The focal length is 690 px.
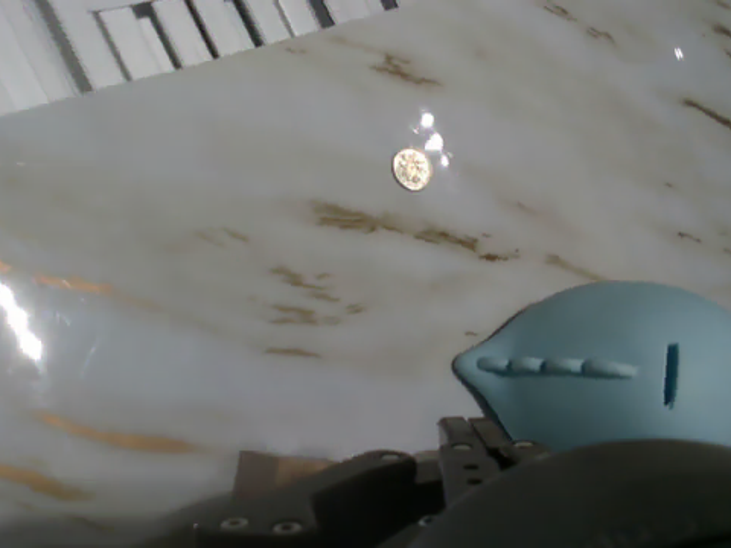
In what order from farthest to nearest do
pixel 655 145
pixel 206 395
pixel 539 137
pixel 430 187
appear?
pixel 655 145, pixel 539 137, pixel 430 187, pixel 206 395

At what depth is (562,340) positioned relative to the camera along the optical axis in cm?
33.3

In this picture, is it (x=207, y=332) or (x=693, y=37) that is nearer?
(x=207, y=332)

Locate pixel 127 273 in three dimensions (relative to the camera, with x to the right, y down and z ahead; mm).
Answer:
(-107, 0, 307)

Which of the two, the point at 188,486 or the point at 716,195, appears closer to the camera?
the point at 188,486

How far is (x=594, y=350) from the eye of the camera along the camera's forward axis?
317mm

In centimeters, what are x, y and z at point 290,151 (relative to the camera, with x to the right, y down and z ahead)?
(-3.9, -6.3, 35.3)

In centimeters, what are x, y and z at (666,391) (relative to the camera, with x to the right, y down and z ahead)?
(12.9, 5.1, 30.1)

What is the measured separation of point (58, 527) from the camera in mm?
277

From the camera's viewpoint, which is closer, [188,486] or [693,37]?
[188,486]

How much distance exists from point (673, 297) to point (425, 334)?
0.122m

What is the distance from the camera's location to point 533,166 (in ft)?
1.387

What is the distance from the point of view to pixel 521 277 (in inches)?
15.90

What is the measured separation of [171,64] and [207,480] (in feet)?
0.649

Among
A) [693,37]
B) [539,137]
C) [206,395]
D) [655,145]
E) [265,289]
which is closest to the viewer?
[206,395]

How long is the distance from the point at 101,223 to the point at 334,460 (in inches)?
6.13

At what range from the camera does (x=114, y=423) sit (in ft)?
0.964

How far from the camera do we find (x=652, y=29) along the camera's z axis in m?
0.491

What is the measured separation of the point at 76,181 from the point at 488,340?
0.728ft

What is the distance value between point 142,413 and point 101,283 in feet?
0.196

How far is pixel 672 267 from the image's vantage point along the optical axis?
45.9 cm

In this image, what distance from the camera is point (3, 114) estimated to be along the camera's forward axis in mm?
297

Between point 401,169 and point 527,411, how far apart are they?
0.475 feet
